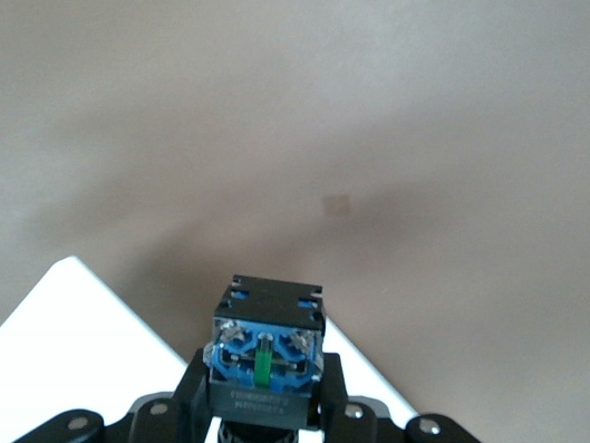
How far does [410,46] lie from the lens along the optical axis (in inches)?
16.31

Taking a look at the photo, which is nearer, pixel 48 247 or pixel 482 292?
pixel 482 292

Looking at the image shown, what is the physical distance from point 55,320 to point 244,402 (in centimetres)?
24.5

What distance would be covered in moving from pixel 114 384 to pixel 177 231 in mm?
219

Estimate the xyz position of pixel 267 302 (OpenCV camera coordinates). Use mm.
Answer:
(-9, 26, 141)

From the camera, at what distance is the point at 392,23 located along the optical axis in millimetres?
411

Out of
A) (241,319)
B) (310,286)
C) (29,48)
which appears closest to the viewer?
(241,319)

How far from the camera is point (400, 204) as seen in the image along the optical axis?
46.3cm

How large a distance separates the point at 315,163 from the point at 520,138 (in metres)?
0.207

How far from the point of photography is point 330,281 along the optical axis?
0.503 m

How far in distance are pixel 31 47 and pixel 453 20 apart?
448mm

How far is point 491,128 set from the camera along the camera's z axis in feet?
1.395

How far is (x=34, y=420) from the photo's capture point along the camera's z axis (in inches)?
13.81

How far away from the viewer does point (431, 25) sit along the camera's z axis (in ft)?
1.331

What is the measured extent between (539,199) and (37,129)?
564 mm

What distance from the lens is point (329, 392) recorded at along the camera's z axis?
0.128 metres

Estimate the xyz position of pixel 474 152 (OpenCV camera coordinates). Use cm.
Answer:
(18.2, -7.0, 43.4)

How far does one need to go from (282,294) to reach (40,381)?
290 mm

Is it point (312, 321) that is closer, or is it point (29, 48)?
point (312, 321)

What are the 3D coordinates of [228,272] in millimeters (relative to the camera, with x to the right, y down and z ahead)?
(-80, 62, 521)

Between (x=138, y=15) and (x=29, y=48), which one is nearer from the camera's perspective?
(x=138, y=15)

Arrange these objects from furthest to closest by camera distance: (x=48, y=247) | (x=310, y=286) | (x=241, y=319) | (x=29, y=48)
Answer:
(x=48, y=247) → (x=29, y=48) → (x=310, y=286) → (x=241, y=319)

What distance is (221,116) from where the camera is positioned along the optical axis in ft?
1.526
